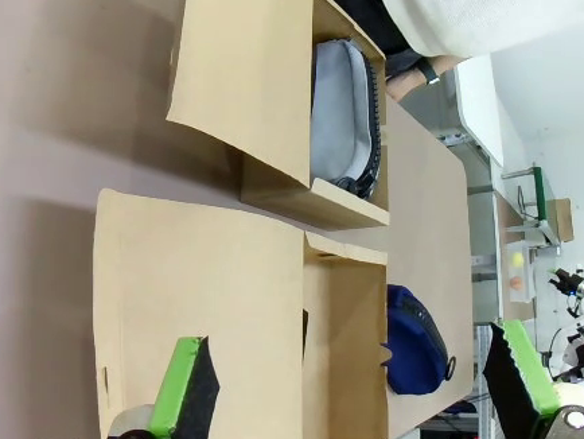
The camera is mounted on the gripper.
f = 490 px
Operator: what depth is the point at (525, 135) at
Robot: 131 inches from the camera.
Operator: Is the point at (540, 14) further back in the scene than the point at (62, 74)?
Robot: yes
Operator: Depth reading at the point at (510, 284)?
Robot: 78 inches or so.
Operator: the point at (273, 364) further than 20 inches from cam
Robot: no
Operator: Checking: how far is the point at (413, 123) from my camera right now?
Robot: Looks like 37 inches.
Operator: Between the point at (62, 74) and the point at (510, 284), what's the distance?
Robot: I get 81 inches.
